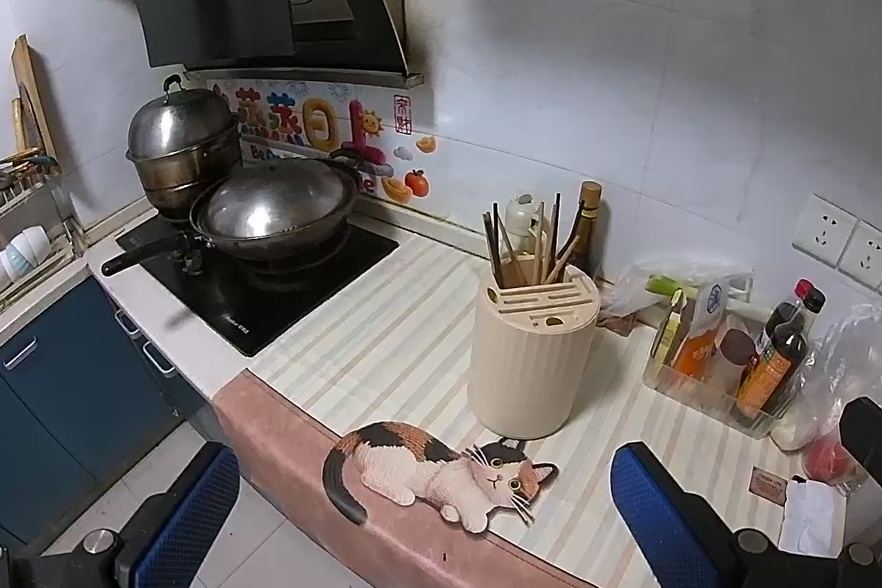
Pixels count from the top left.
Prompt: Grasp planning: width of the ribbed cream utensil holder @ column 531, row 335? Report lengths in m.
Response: 0.136

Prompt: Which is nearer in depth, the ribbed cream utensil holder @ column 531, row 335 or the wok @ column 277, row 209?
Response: ribbed cream utensil holder

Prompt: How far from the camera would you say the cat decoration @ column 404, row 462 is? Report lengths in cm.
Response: 56.0

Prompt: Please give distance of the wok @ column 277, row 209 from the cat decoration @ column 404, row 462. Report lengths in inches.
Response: 19.1

